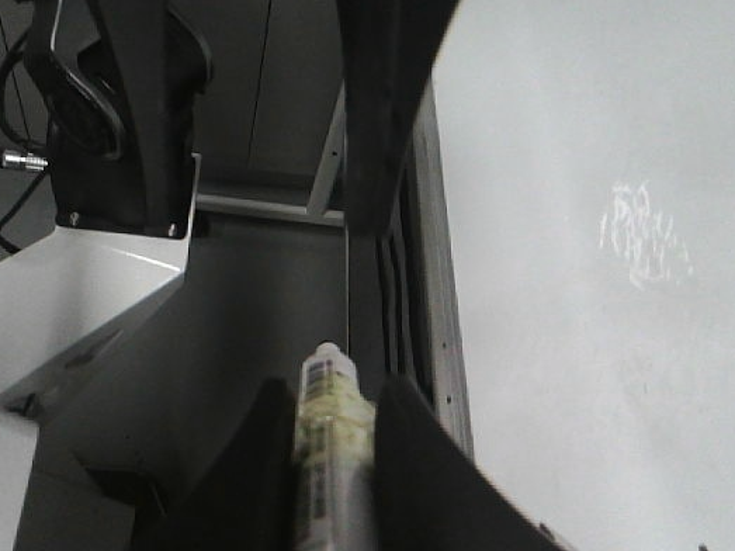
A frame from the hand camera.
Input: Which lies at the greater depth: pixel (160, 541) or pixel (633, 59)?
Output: pixel (633, 59)
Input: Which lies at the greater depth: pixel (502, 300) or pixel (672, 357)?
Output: pixel (502, 300)
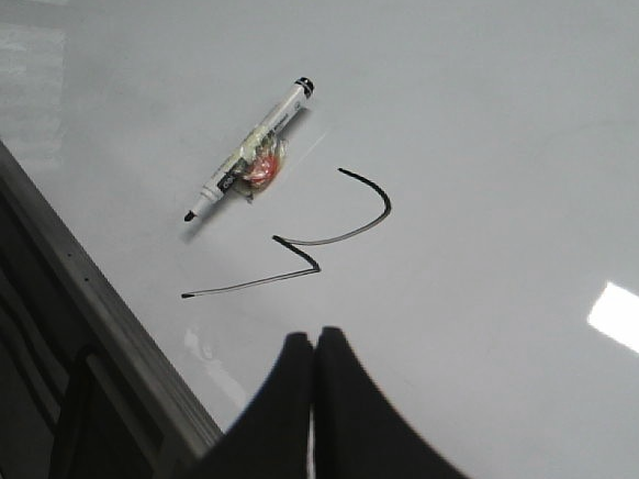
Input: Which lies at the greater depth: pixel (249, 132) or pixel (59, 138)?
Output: pixel (59, 138)
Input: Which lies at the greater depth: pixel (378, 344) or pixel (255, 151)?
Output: pixel (255, 151)
